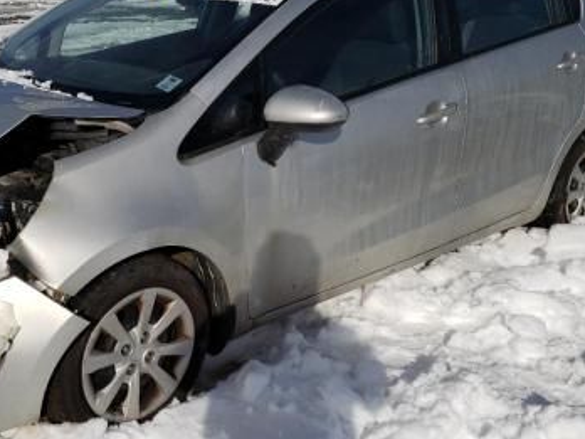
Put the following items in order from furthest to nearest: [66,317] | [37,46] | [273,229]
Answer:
[37,46] → [273,229] → [66,317]

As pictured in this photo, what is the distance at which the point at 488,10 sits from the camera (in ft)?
13.3

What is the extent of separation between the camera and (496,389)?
10.8 ft

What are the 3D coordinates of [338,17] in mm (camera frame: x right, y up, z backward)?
(184, 814, -3382)

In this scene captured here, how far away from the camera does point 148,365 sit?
2.85m

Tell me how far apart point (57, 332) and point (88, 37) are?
175 cm

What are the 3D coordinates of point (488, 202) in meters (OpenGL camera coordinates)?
(0.93, 0.08, -4.10)

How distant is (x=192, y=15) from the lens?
3.52 metres

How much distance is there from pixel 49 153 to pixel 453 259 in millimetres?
2427

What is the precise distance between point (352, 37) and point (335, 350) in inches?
50.5

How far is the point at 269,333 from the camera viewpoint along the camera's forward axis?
11.7 feet

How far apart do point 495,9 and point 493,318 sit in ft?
4.82

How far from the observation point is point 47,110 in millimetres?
2755

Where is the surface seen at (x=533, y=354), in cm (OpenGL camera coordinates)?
(99, -56, -362)

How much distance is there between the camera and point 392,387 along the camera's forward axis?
10.5ft

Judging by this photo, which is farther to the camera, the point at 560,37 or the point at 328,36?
the point at 560,37

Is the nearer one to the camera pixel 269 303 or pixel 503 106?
pixel 269 303

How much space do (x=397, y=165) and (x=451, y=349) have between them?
2.63 feet

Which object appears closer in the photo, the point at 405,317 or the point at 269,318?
the point at 269,318

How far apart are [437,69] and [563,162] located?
48.1 inches

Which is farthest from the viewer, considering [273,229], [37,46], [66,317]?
[37,46]

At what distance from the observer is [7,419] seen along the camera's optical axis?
2542 millimetres

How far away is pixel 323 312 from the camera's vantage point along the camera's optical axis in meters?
3.79
